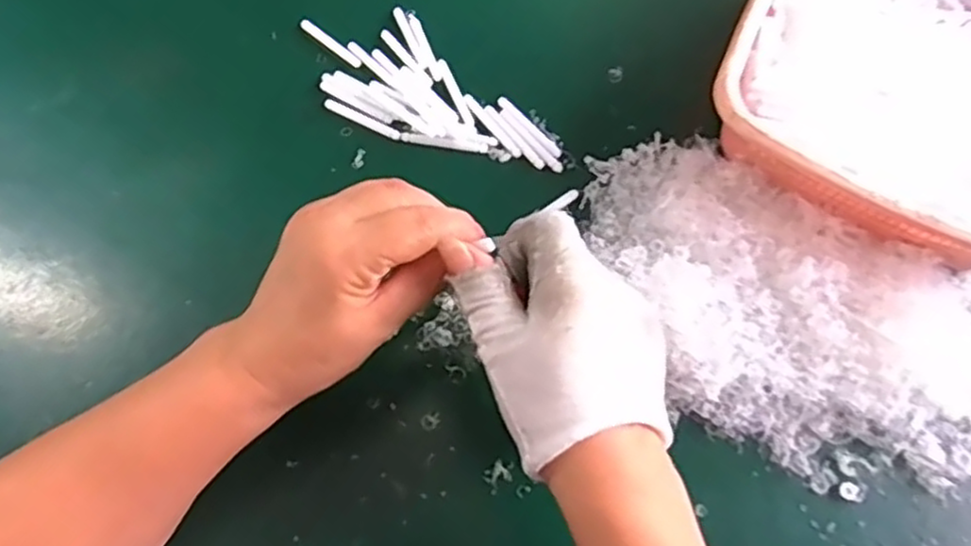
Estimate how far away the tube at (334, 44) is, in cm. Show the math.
Edges: (299, 23), (361, 65)
Real size ≈ 5.5 cm
Size in pixels = √((361 − 299)² + (65 − 23)²) = 75 px
Focal length ≈ 710 px
Distance = focal length × real size ÷ size in pixels = 710 × 5.5 ÷ 75 = 52.1 cm
